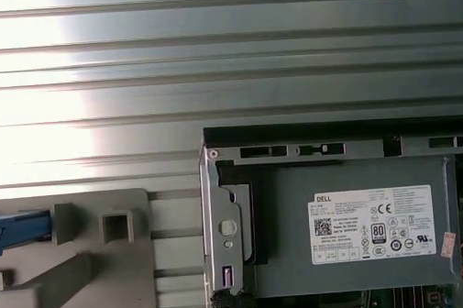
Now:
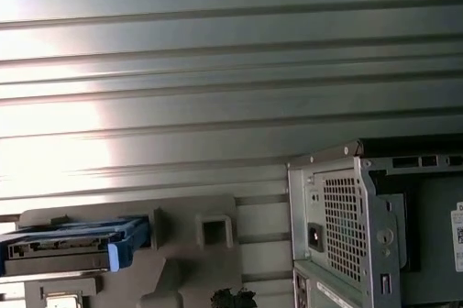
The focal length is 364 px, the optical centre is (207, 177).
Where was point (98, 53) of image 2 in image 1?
[12, 47]
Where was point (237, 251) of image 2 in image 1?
[147, 246]
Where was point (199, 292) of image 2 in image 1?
[111, 288]
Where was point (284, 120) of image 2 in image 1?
[199, 114]
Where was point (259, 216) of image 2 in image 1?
[171, 211]
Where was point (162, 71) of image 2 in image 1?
[76, 66]
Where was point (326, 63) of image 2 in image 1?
[242, 57]
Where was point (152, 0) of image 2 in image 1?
out of view
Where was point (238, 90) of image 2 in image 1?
[152, 84]
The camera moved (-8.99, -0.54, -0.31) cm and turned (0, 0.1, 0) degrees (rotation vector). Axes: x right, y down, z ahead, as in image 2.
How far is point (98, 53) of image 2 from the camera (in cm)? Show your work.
In image 1: (12, 47)
Lens distortion: small
Without the rotation = (12, 47) rotated by (0, -0.1, 0) degrees = (11, 47)
Parallax in x = 11 - 98 = -87 px
Pixels from centre = 11 - 207 = -196 px
Depth = (focal length * move right - pixels from centre * move ahead) / parallax = (364 * (-8.99) - (-196) * (-0.31)) / (-87) = (-3272.36 - 60.76) / (-87) = -3333.12 / (-87) = 38.3 cm
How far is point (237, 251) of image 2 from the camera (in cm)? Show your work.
In image 1: (147, 246)
Lens distortion: small
Without the rotation = (147, 246) rotated by (0, -0.1, 0) degrees = (146, 246)
Parallax in x = 146 - 237 = -91 px
Pixels from centre = 146 - 207 = -61 px
Depth = (focal length * move right - pixels from centre * move ahead) / parallax = (364 * (-8.99) - (-61) * (-0.31)) / (-91) = (-3272.36 - 18.91) / (-91) = -3291.27 / (-91) = 36.2 cm
